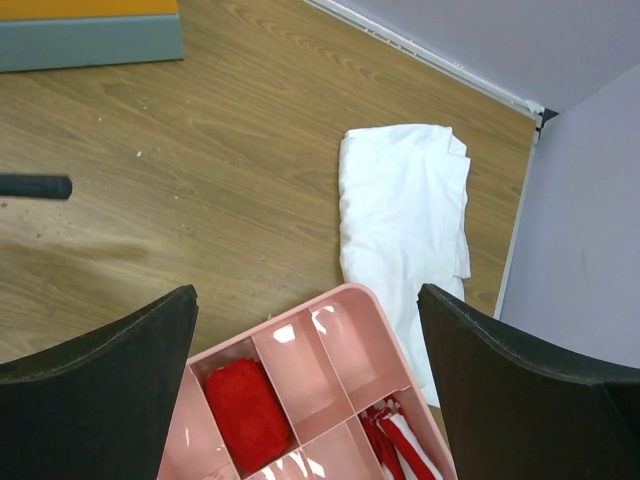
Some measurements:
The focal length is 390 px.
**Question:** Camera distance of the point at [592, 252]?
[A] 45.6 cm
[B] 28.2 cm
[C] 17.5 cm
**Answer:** [A]

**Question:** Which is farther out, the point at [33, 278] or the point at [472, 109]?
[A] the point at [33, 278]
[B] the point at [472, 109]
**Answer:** [B]

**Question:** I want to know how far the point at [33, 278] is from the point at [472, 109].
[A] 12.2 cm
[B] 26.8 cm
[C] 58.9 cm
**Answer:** [C]

